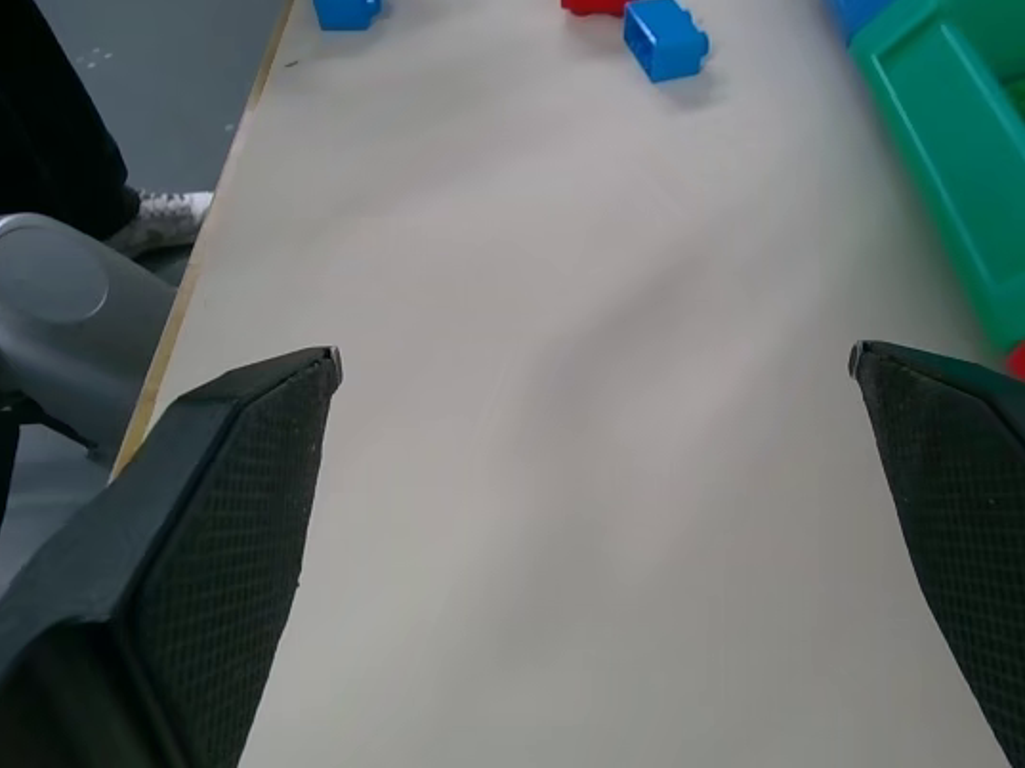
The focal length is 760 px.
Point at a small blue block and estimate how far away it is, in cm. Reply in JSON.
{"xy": [665, 41], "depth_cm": 26.9}
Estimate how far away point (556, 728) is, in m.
0.15
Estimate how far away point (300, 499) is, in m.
0.09
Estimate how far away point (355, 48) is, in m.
0.30
